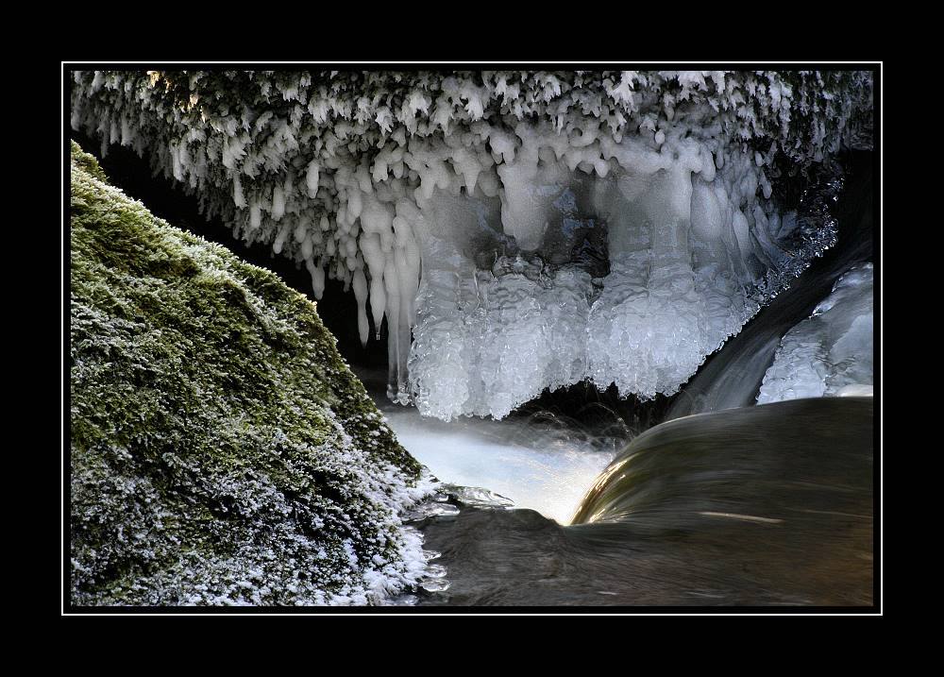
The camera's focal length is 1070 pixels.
Q: How far from the camera would you say the moss-covered rock is? Give it in m. Leave out the unit.
A: 1.44
